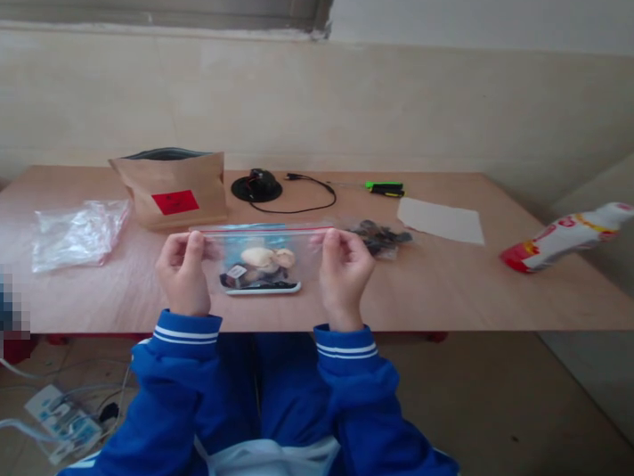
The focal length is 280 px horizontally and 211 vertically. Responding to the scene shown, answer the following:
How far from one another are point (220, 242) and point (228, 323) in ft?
0.699

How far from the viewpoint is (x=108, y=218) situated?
0.490m

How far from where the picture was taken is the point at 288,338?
0.454 meters

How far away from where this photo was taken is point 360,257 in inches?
13.17

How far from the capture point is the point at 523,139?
0.787 m

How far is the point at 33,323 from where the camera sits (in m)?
0.365

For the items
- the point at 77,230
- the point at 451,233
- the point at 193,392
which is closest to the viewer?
the point at 193,392

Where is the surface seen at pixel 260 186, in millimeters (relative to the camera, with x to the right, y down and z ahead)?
(-133, -163, 650)

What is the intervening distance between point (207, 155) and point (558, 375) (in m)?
1.331

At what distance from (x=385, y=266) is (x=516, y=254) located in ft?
0.797

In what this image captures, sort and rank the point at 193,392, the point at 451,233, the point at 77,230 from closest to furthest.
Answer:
the point at 193,392 < the point at 77,230 < the point at 451,233

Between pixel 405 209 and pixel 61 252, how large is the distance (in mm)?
711

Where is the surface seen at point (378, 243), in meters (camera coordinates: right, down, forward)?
(0.108, 0.009, 0.568)

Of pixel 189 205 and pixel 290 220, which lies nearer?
pixel 189 205

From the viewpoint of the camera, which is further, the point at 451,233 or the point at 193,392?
the point at 451,233

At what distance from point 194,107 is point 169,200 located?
30.0cm

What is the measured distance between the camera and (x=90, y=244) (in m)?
0.454

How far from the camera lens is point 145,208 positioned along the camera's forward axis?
465mm

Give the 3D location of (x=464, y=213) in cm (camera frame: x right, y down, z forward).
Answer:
(32.9, -8.2, 73.3)

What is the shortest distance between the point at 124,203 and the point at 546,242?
799 millimetres

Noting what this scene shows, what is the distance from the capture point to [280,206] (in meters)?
0.637

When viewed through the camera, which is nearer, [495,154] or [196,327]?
[196,327]

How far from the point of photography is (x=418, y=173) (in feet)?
2.740
